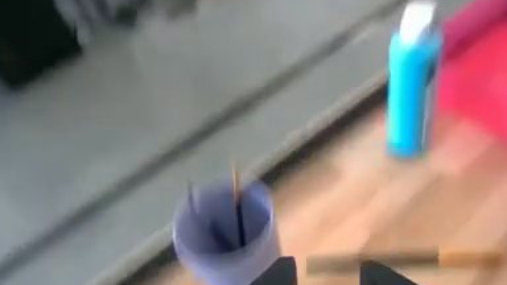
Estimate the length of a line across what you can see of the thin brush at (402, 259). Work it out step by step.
True size: about 18.7 cm
Edges: (307, 263), (501, 255)
Size in pixels = sqrt((501 - 307)^2 + (263 - 255)^2) = 194 px
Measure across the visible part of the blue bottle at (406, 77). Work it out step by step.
True size: about 4.3 cm
Edges: (390, 76), (435, 81)
Size in pixels = sqrt((435 - 390)^2 + (81 - 76)^2) = 45 px
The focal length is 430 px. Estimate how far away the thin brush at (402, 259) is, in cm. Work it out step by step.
Depth = focal length * true size / size in pixels = 430 * 18.7 / 194 = 41.4 cm
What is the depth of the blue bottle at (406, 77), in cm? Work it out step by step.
Depth = focal length * true size / size in pixels = 430 * 4.3 / 45 = 41.1 cm
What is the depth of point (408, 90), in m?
0.425
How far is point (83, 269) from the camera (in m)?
1.543
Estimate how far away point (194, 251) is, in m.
0.335
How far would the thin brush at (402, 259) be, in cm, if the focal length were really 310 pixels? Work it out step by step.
Depth = focal length * true size / size in pixels = 310 * 18.7 / 194 = 29.9 cm
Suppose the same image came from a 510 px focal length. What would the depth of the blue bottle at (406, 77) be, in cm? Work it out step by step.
Depth = focal length * true size / size in pixels = 510 * 4.3 / 45 = 48.7 cm
